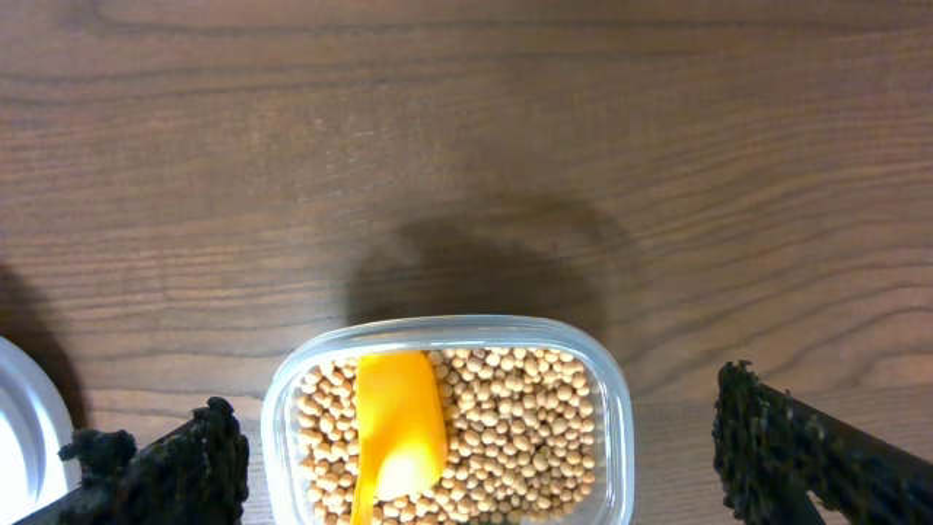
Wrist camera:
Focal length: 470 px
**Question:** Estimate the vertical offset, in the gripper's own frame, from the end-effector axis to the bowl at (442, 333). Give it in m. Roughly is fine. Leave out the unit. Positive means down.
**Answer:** 0.04

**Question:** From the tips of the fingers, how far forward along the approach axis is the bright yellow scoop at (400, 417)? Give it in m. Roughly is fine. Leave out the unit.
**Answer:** 0.08

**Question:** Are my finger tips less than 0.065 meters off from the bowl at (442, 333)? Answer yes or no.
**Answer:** no

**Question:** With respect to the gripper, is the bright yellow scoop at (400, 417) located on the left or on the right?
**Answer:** left

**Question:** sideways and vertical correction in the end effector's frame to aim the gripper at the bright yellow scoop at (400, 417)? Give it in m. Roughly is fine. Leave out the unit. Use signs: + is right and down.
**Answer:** -0.03, 0.07

